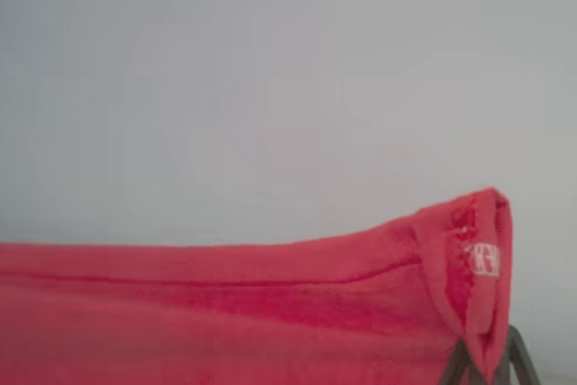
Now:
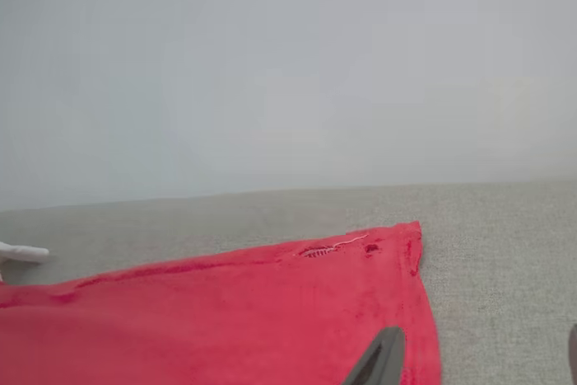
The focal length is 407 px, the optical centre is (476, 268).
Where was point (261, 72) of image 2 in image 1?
[267, 173]
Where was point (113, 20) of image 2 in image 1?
[71, 81]
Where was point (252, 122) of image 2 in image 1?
[251, 221]
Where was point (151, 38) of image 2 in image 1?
[123, 110]
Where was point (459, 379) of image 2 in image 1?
out of view
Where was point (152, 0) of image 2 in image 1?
[124, 67]
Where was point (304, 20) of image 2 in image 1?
[332, 126]
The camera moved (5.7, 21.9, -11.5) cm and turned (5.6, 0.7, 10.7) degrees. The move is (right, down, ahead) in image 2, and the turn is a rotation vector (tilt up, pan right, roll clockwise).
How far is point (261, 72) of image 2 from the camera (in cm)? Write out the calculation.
In image 1: (267, 173)
Lens distortion: small
Without the rotation = (267, 173) rotated by (-5.6, -0.7, -10.7) degrees = (253, 254)
Parallax in y = 254 - 72 = 182 px
Pixels from centre = 254 - 268 = -14 px
Depth = (focal length * move down - pixels from centre * move ahead) / parallax = (407 * 21.9 - (-14) * (-11.5)) / 182 = (8913.3 - 161) / 182 = 8752.3 / 182 = 48.1 cm
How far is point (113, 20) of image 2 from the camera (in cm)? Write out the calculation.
In image 1: (71, 81)
Lens distortion: too large to triangulate
Depth ≈ 42.7 cm
